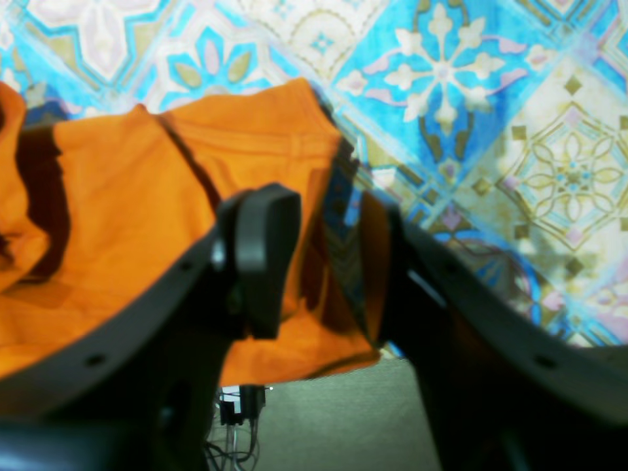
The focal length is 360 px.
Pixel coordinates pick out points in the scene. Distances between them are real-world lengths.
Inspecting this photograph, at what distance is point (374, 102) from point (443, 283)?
5.59 inches

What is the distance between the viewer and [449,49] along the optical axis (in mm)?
187

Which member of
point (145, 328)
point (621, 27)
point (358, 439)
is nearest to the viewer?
point (145, 328)

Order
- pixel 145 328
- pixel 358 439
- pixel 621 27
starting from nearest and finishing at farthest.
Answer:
pixel 145 328 → pixel 621 27 → pixel 358 439

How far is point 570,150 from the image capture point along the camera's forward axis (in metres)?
0.186

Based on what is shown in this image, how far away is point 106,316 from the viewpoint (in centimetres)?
20.3

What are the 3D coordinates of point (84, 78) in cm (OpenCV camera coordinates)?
(-13.3, -9.1, 20.7)

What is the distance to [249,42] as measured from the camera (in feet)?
0.641

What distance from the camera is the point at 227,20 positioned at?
195 millimetres

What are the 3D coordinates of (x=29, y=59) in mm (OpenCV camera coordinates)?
(-167, -103, 208)

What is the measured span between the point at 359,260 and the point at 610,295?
0.445 feet

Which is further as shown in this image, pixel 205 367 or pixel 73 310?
pixel 73 310

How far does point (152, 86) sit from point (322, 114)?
0.329ft

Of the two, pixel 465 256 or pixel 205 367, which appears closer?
pixel 205 367

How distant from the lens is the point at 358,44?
0.191m

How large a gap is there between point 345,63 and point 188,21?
0.090 metres

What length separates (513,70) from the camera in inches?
7.29

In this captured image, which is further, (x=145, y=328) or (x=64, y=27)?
(x=64, y=27)

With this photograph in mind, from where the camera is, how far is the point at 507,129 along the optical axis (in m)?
0.188

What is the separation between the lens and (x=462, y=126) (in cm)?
19.0

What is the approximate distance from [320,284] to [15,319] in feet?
0.605

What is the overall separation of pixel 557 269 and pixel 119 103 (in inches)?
10.28

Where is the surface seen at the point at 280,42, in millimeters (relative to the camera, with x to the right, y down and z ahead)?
(-18, -104, 194)
